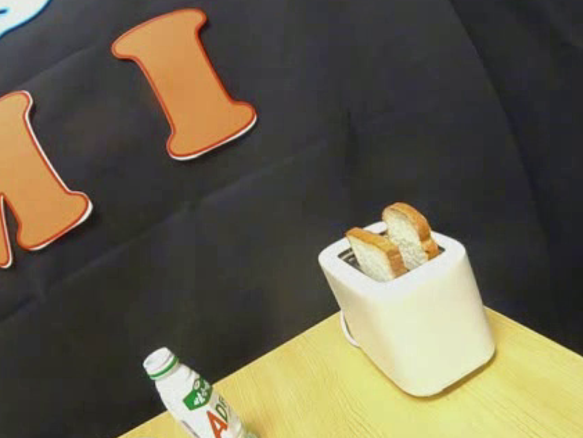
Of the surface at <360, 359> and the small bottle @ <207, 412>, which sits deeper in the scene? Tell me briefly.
The surface at <360, 359>.

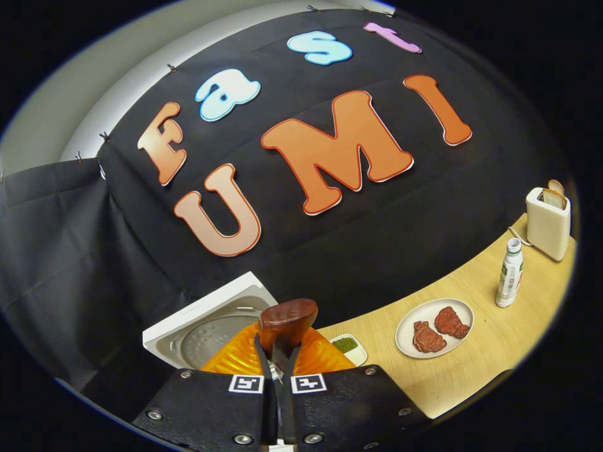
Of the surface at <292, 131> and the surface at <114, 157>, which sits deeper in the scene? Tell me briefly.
The surface at <114, 157>.

